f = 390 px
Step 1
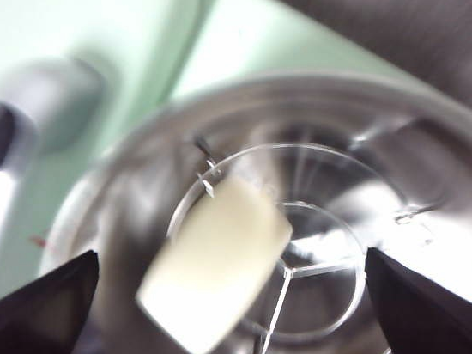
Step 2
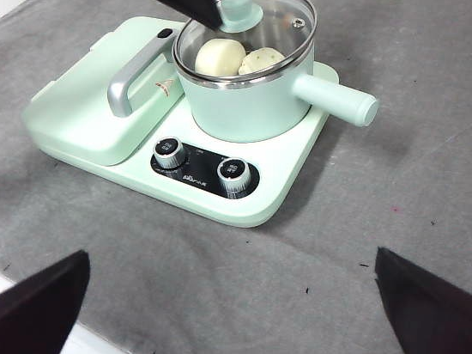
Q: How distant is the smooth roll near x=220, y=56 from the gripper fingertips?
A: about 34.7 cm
